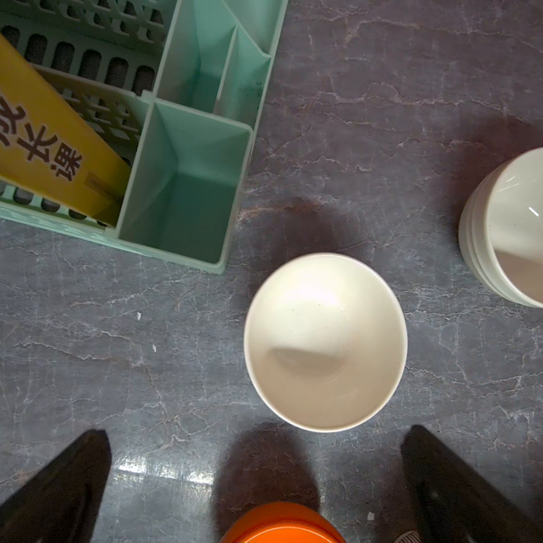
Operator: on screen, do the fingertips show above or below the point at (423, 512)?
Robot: Above
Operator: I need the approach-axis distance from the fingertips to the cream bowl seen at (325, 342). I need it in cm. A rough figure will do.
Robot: Roughly 15 cm
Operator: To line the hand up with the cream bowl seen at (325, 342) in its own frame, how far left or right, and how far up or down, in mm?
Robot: Right 61 mm, down 84 mm
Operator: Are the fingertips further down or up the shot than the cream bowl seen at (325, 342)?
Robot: Down
